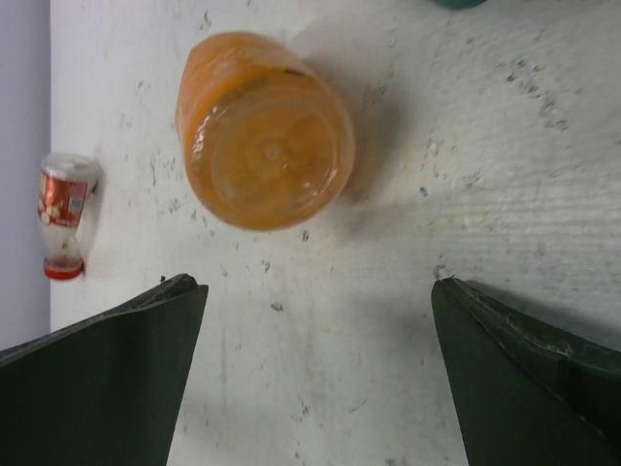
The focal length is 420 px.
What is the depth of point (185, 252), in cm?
31.0
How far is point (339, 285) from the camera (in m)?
0.20
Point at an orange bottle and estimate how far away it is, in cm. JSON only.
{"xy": [261, 116], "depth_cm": 14.1}
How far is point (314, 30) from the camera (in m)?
0.21
